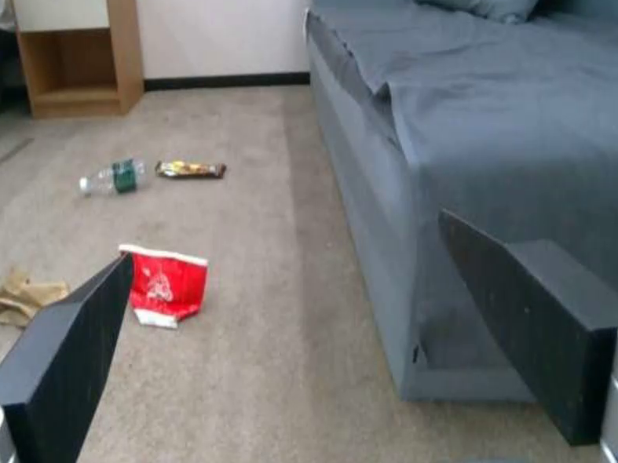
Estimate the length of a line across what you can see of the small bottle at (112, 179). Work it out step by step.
Physical size: about 17.3 cm
Endpoints: (79, 186), (146, 172)
Size in the image = sqrt((146 - 79)^2 + (186 - 172)^2) = 68 px
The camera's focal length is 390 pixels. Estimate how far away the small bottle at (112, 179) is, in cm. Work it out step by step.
Depth = focal length * physical size / size in the image = 390 * 17.3 / 68 = 99.2 cm
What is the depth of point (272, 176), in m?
1.10
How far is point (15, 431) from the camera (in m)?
0.07
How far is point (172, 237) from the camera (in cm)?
87.4
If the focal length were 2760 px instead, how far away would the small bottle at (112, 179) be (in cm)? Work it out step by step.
Depth = focal length * physical size / size in the image = 2760 * 17.3 / 68 = 702.2 cm
